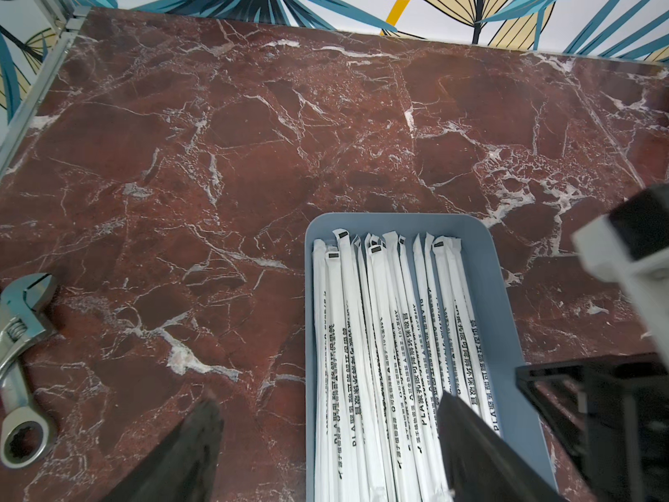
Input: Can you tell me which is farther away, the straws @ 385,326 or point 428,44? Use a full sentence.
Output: Between point 428,44 and the straws @ 385,326, the one that lies farther from the camera is point 428,44.
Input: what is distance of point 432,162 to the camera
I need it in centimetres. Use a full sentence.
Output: From the viewpoint of this photo, point 432,162 is 35.9cm away.
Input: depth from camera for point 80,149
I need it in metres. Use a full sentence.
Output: Seen from the camera, point 80,149 lies at a depth of 0.317m.
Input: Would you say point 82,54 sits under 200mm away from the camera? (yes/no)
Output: No
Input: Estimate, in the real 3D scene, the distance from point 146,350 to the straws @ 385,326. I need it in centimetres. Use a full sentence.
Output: Point 146,350 and the straws @ 385,326 sit about 21.9cm from each other.
